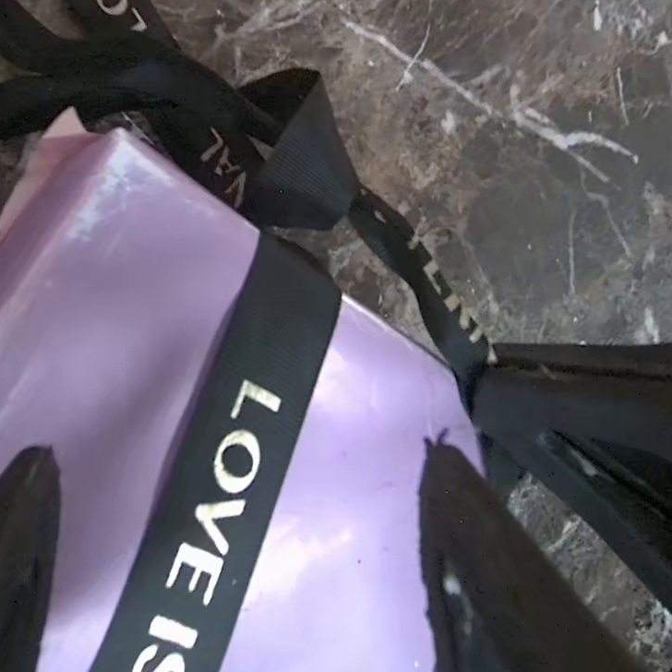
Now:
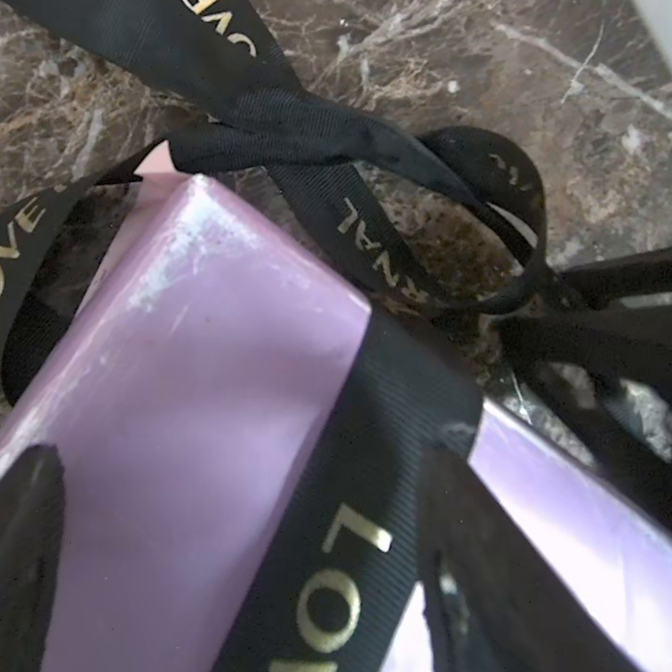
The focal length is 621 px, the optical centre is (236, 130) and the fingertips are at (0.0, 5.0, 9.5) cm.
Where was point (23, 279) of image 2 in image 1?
out of view
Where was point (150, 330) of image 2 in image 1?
[88, 257]
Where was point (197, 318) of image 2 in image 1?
[126, 245]
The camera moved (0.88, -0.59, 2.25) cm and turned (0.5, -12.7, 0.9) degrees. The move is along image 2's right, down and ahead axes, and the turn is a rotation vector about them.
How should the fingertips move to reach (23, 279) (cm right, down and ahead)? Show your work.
Match in image 1: out of view, so can't triangulate
Estimated depth: about 16.7 cm
Right of the camera: about -5.7 cm
Down from the camera: about 3.7 cm
Offset = (right, down, depth) - fingertips = (-5.7, 3.7, 16.7) - (0.0, 5.0, 9.5) = (-5.7, -1.3, 7.2) cm
Would closing now pinch that exact spot? no
